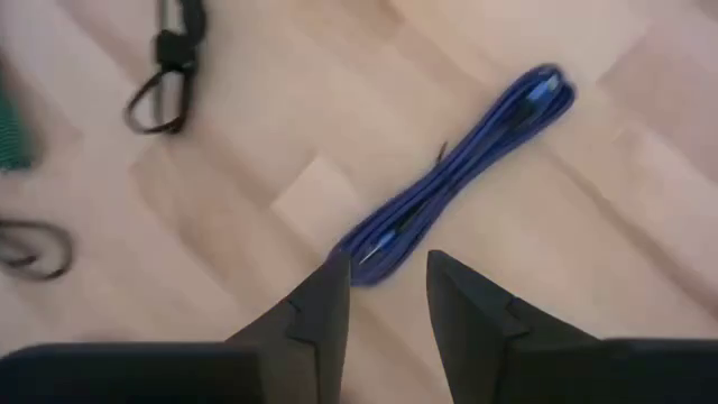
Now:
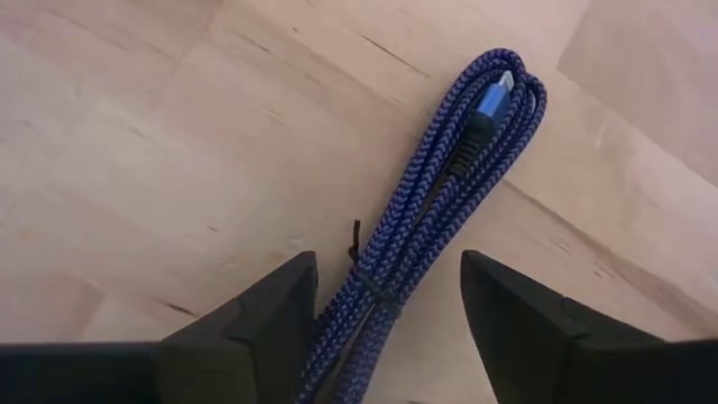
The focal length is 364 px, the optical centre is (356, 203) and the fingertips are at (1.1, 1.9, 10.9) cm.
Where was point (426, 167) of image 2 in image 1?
[487, 124]
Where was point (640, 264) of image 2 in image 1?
[635, 218]
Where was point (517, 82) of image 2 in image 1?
[559, 84]
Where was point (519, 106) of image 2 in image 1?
[555, 95]
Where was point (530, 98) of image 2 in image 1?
[563, 92]
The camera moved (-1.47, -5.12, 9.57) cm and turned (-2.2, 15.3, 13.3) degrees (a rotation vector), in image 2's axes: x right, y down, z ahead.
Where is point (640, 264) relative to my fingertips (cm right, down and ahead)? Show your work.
Match in image 1: (635, 218)
Lens distortion: small
With the camera's turn undone = (635, 218) rotated by (2.2, -15.3, -13.3) degrees = (501, 158)
Disparity in x = 501 - 640 = -139 px
Pixels from centre = 501 - 356 = 145 px
Depth = (focal length · move right - pixels from centre · move ahead) / disparity = (364 · (-1.47) - 145 · 9.57) / (-139) = (-535.08 - 1387.65) / (-139) = -1922.73 / (-139) = 13.8 cm
Right of the camera = (x - centre x) · depth / focal length = (640 - 356) · 13.8 / 364 = 10.8 cm
Down from the camera = (y - centre y) · depth / focal length = (264 - 203) · 13.8 / 364 = 2.3 cm
Offset = (right, down, depth) - fingertips = (10.8, 2.3, 13.8) - (1.1, 1.9, 10.9) = (9.7, 0.4, 2.9) cm
Between the fingers? no
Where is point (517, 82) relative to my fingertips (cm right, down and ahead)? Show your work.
Match in image 1: (559, 84)
Lens distortion: small
With the camera's turn undone = (559, 84) rotated by (2.2, -15.3, -13.3) degrees = (418, 51)
Disparity in x = 418 - 517 = -99 px
Pixels from centre = 418 - 356 = 62 px
Depth = (focal length · move right - pixels from centre · move ahead) / disparity = (364 · (-1.47) - 62 · 9.57) / (-99) = (-535.08 - 593.34) / (-99) = -1128.42 / (-99) = 11.4 cm
Right of the camera = (x - centre x) · depth / focal length = (517 - 356) · 11.4 / 364 = 5.0 cm
Down from the camera = (y - centre y) · depth / focal length = (82 - 203) · 11.4 / 364 = -3.8 cm
Offset = (right, down, depth) - fingertips = (5.0, -3.8, 11.4) - (1.1, 1.9, 10.9) = (3.9, -5.7, 0.5) cm
Between the fingers? no
